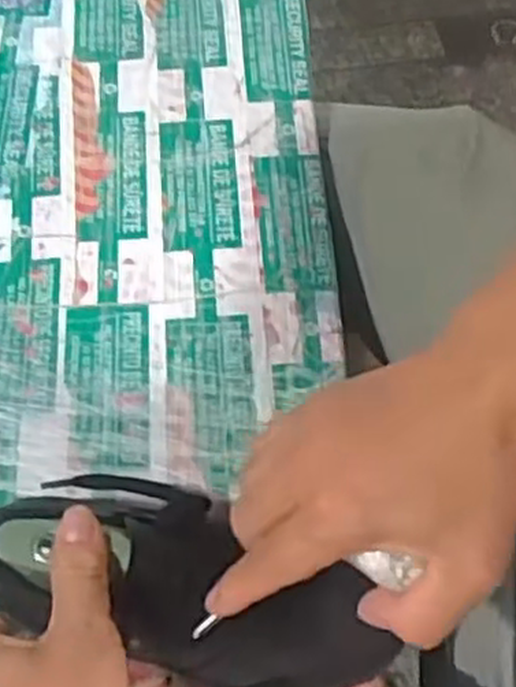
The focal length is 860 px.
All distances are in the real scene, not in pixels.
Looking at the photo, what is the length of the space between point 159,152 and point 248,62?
0.107 meters

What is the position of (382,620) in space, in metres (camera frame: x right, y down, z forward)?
(0.051, 0.114, 0.377)

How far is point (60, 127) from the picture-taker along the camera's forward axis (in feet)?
2.033

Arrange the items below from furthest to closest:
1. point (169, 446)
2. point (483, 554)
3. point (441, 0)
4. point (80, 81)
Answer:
1. point (441, 0)
2. point (80, 81)
3. point (169, 446)
4. point (483, 554)

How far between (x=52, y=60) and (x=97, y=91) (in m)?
0.049

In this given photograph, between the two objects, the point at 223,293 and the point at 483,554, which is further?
the point at 223,293

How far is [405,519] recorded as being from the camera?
35.5cm

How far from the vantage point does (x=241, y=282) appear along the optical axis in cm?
57.7

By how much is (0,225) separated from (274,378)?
0.219m

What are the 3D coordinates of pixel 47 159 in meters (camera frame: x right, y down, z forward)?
(-0.154, -0.134, 0.610)

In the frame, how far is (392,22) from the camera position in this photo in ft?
5.259

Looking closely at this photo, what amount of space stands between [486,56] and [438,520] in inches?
53.24

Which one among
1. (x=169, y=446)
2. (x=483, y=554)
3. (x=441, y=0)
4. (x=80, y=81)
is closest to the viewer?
(x=483, y=554)

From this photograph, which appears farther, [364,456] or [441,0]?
[441,0]

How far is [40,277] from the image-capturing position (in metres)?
0.574

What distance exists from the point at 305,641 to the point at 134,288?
0.243 metres

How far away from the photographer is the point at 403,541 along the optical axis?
0.358 m

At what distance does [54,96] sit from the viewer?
24.82 inches

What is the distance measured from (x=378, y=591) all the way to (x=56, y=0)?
524 millimetres

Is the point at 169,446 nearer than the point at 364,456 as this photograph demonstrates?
No

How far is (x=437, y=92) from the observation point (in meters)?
1.486

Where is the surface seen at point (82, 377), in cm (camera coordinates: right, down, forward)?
(-11.2, 2.0, 55.1)

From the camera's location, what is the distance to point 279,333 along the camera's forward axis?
1.855 feet
